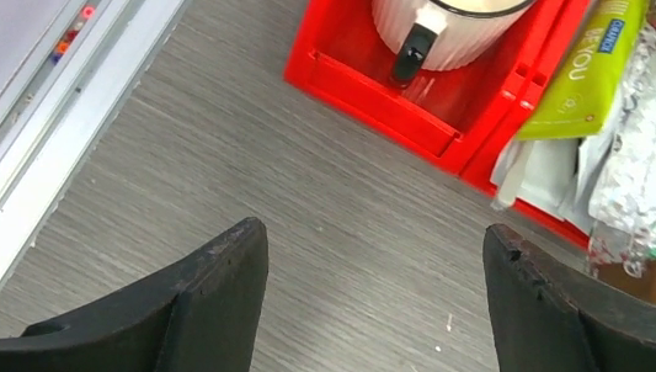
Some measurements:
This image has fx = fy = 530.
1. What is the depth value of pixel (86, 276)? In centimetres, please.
32.8 centimetres
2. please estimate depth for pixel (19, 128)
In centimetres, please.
35.2 centimetres
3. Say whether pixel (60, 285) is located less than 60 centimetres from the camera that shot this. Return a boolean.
true
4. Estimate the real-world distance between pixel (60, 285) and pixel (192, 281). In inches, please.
10.4 inches
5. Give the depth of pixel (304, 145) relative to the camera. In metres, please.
0.342 metres
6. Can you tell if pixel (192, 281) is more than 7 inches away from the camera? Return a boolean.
false
